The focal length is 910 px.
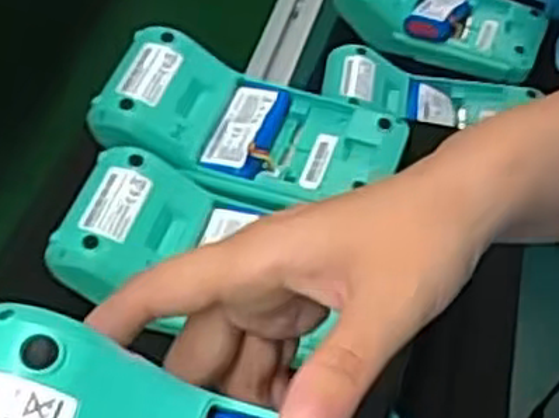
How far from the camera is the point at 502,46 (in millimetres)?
720

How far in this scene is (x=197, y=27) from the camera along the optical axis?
1.245 m

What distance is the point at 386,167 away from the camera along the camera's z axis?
52.1 centimetres

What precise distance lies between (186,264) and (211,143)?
0.275m

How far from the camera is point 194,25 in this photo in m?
1.241

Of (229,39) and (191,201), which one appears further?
(229,39)

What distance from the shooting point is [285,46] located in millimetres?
845

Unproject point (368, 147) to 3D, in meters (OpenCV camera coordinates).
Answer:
(0.052, -0.036, 0.526)

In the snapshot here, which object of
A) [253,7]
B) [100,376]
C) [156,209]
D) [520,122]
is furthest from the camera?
[253,7]

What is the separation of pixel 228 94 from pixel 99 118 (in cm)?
7.7

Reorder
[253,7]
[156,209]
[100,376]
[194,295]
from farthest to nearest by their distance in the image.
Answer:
[253,7] → [156,209] → [194,295] → [100,376]

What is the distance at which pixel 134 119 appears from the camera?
523 millimetres

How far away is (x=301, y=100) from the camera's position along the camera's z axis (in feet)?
1.837

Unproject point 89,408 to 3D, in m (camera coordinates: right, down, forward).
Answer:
(-0.044, 0.047, 0.231)

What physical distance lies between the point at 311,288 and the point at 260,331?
0.035 metres

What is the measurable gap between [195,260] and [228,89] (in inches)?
11.45

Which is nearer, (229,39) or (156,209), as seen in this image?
(156,209)

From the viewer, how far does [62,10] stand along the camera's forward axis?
3.874 feet

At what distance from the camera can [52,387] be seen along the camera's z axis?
0.226m

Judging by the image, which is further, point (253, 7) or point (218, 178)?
point (253, 7)

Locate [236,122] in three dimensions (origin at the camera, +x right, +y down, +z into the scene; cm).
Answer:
(-2.5, -5.2, 55.1)

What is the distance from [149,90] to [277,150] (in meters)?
0.086

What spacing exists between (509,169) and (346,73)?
0.398 meters
